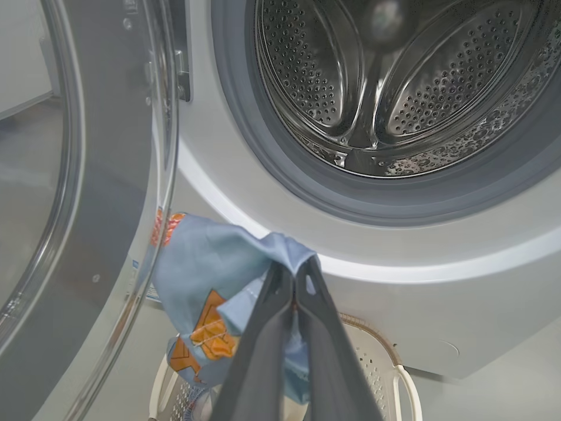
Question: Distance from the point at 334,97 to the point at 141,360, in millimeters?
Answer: 531

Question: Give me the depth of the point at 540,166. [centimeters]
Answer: 24.4

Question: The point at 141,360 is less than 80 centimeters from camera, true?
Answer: yes

